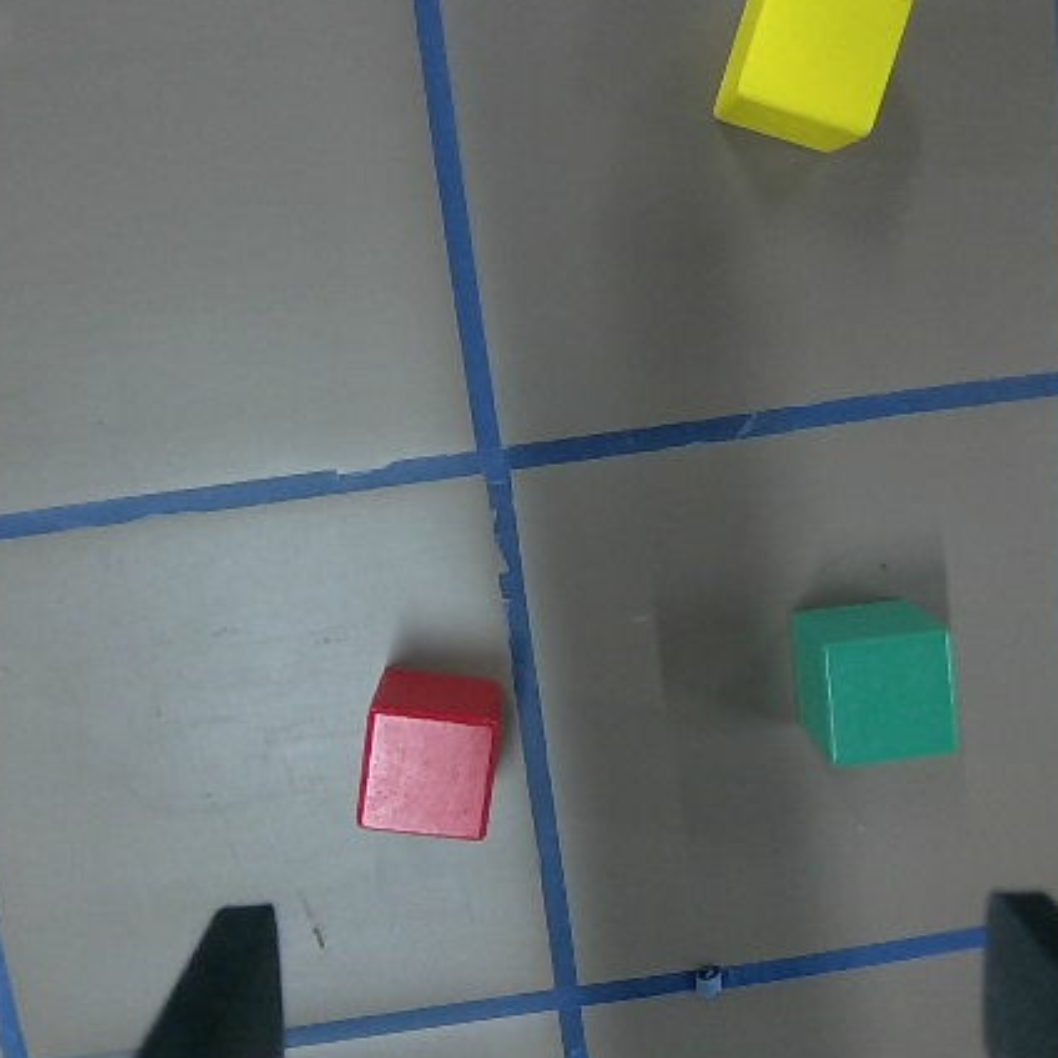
Edge to edge, how wide is the red block at [430, 764] (inches)? Tell me briefly. -> roughly 1.9in
What depth does the camera see the yellow cube at [822, 28] at (inches)? Tell me briefly. -> I'd say 15.4in.
How much is the distance from the red block at [430, 764] to the green cube at [872, 664] (inches)? Tell me briefly. -> Estimated: 6.6in.
